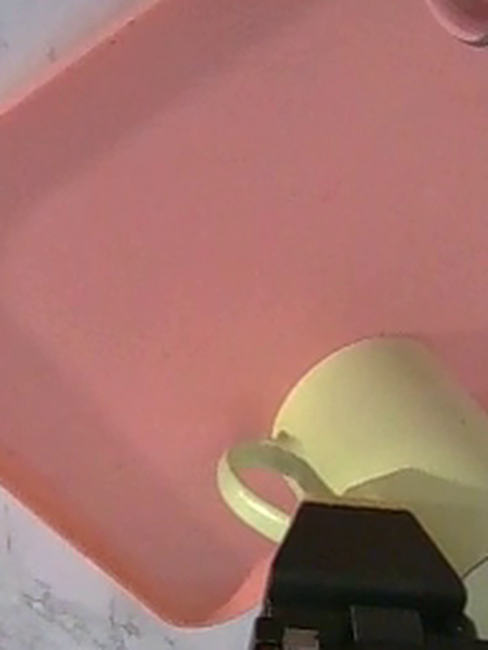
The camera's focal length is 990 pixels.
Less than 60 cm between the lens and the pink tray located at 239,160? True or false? True.
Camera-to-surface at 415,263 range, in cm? 39 cm.
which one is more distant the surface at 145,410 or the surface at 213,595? The surface at 213,595.
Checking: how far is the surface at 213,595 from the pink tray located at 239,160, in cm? 22 cm.
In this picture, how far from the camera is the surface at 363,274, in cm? 38 cm.
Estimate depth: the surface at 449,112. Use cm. 36 cm.
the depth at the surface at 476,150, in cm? 37 cm.
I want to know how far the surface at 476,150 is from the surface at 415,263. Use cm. 5 cm.
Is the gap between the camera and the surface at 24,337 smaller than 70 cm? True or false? True.
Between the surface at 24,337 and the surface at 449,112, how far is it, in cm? 17 cm.
